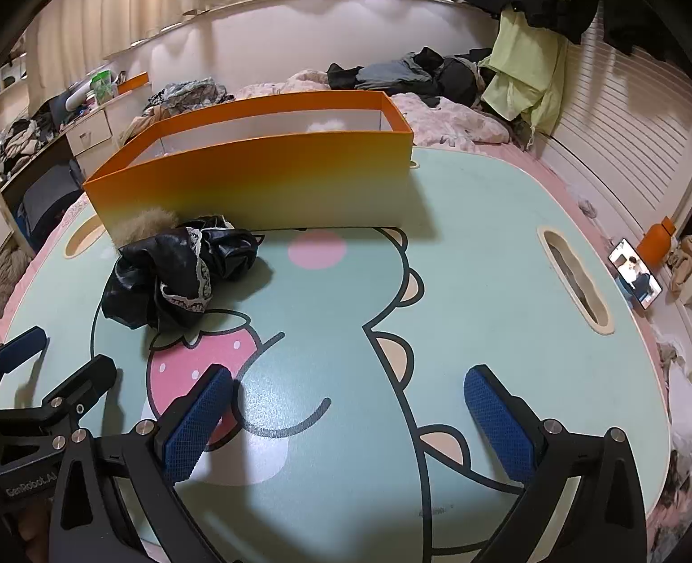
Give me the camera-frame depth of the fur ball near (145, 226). 11.8 centimeters.
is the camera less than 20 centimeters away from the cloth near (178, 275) Yes.
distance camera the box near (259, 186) 14.6 centimeters.
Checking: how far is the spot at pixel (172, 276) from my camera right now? 10.6 centimeters.
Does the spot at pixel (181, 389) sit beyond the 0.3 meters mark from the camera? No.
